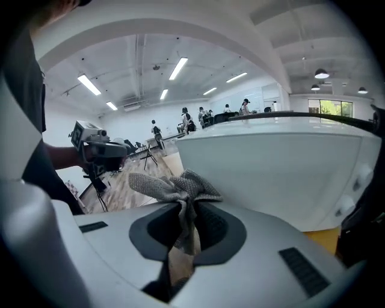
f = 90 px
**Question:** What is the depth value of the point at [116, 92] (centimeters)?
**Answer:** 300.3 centimeters.

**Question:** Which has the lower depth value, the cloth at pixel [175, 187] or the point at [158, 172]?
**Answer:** The cloth at pixel [175, 187].

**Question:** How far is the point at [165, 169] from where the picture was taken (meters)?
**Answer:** 2.567 meters.

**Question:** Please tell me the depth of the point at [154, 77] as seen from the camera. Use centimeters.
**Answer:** 307.7 centimeters.

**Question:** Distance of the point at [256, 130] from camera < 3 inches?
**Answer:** No.

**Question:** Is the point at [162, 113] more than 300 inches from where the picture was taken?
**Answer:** No.

